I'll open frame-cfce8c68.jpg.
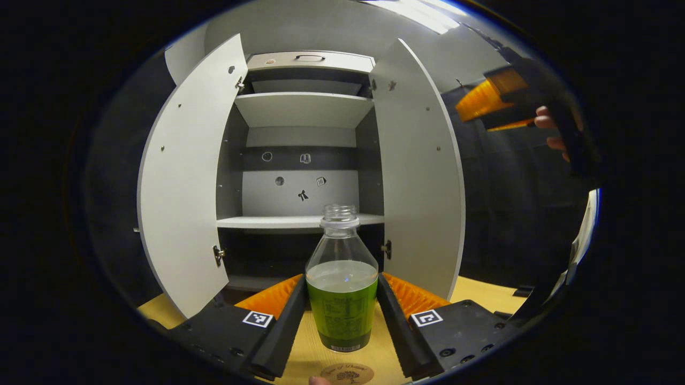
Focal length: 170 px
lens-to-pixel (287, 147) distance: 69.6 centimetres
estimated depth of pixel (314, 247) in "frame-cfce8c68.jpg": 65.7 centimetres
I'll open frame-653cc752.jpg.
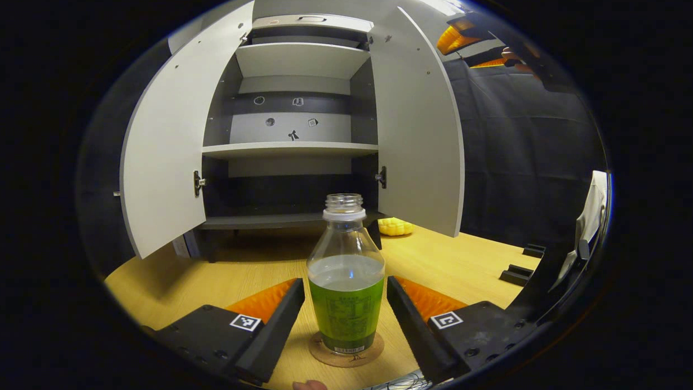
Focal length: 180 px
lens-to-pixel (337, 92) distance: 68.2 centimetres
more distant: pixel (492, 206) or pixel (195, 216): pixel (492, 206)
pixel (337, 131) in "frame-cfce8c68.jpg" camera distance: 75.4 centimetres
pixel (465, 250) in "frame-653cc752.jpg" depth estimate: 45.7 centimetres
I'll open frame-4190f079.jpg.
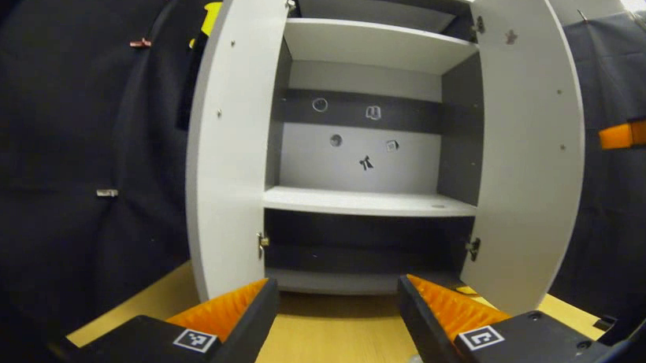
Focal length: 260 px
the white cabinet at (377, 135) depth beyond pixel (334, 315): 18.3 centimetres
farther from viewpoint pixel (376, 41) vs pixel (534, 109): pixel (376, 41)
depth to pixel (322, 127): 75.3 centimetres
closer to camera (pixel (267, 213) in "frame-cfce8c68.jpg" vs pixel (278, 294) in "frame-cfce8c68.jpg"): pixel (278, 294) in "frame-cfce8c68.jpg"
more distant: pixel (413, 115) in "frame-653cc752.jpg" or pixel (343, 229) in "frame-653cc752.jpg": pixel (413, 115) in "frame-653cc752.jpg"
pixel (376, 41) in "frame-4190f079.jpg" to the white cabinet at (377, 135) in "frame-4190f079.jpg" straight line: 32.4 centimetres
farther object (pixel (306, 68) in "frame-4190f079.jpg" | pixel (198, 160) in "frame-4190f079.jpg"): pixel (306, 68) in "frame-4190f079.jpg"
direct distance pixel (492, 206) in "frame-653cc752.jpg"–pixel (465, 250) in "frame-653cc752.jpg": 83.9 centimetres
